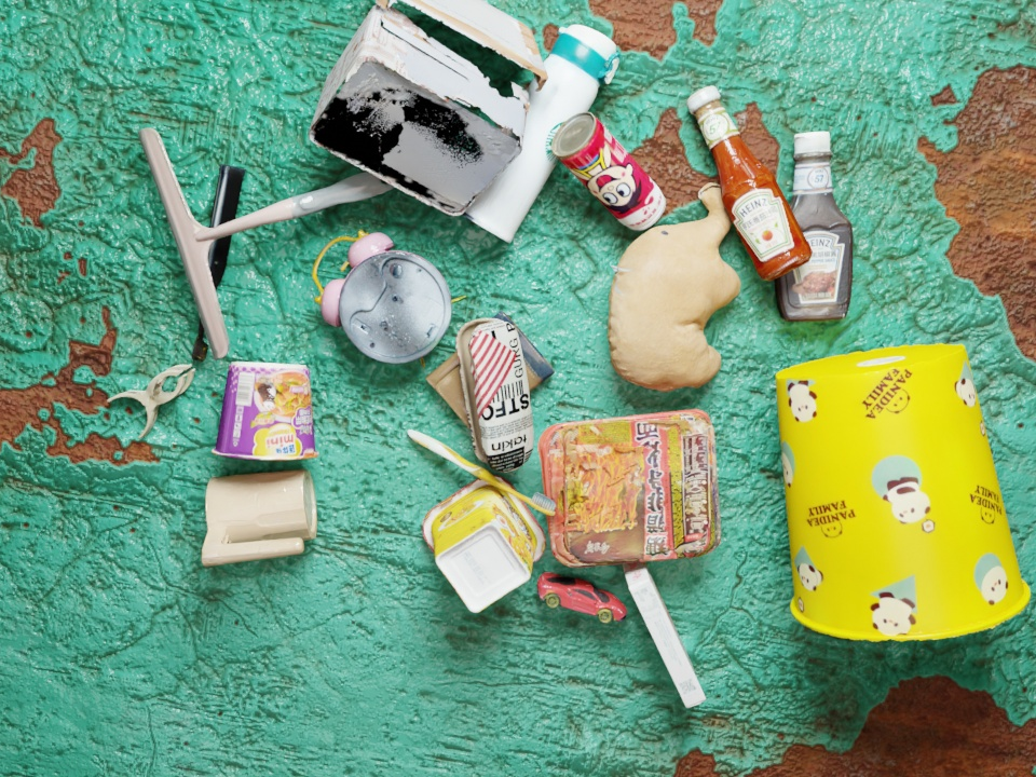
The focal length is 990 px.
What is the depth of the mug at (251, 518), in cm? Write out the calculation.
Edge pixels: (205, 515), (317, 515)
Actual size ≈ 12.0 cm
Size in pixels = 317 − 205 = 112 px
Distance = focal length × actual size ÷ size in pixels = 990 × 12.0 ÷ 112 = 106.1 cm
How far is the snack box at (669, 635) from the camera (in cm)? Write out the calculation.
Edge pixels: (630, 562), (698, 704)
Actual size ≈ 17.5 cm
Size in pixels = √((698 − 630)² + (704 − 562)²) = 157 px
Distance = focal length × actual size ÷ size in pixels = 990 × 17.5 ÷ 157 = 110.4 cm
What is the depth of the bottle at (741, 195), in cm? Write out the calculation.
Edge pixels: (698, 90), (789, 271)
Actual size ≈ 20.8 cm
Size in pixels = √((789 − 698)² + (271 − 90)²) = 203 px
Distance = focal length × actual size ÷ size in pixels = 990 × 20.8 ÷ 203 = 101.4 cm
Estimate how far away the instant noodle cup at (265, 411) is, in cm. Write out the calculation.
Edge pixels: (213, 450), (316, 450)
Actual size ≈ 11.0 cm
Size in pixels = 316 − 213 = 103 px
Distance = focal length × actual size ÷ size in pixels = 990 × 11.0 ÷ 103 = 105.7 cm
